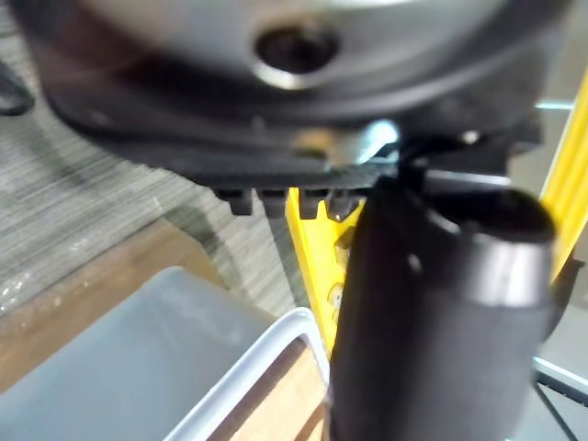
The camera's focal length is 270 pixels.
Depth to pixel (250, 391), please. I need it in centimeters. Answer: approx. 32.7 cm
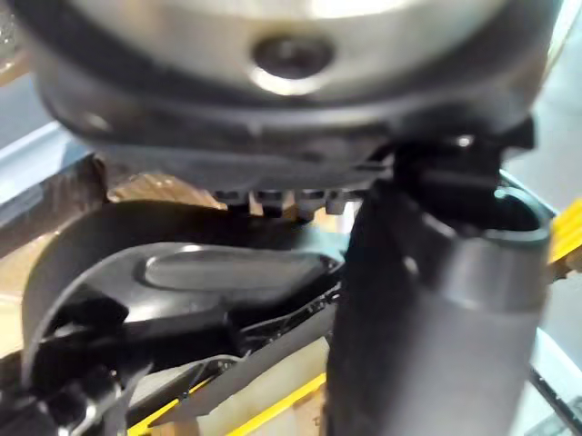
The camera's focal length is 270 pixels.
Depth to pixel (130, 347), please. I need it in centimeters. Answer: approx. 16.5 cm
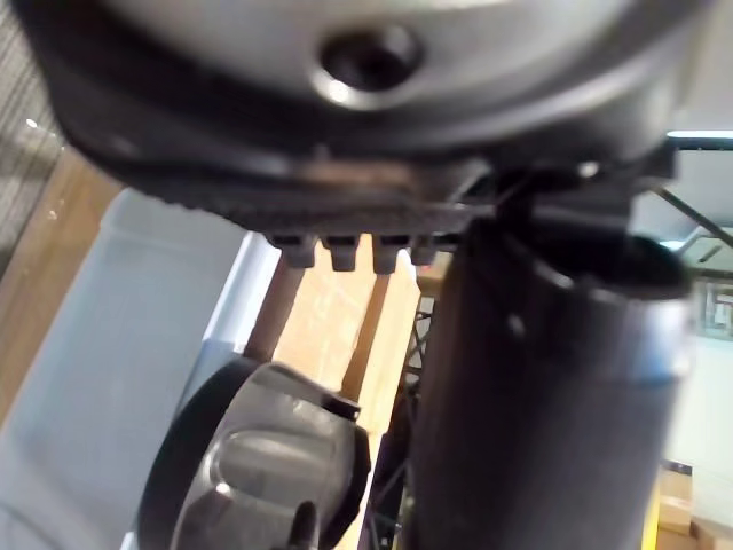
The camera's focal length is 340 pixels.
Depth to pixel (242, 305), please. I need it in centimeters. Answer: approx. 26.4 cm
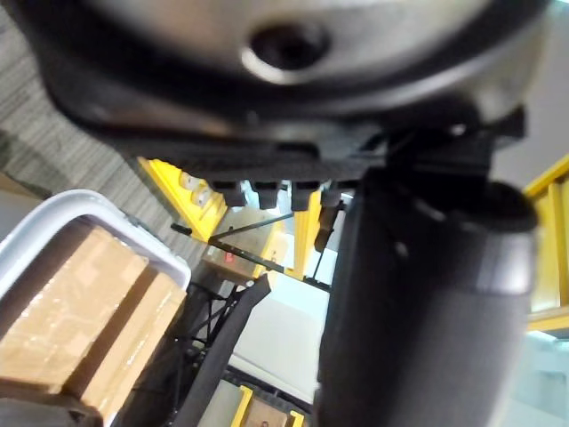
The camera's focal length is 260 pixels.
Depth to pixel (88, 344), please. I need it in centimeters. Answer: approx. 40.1 cm
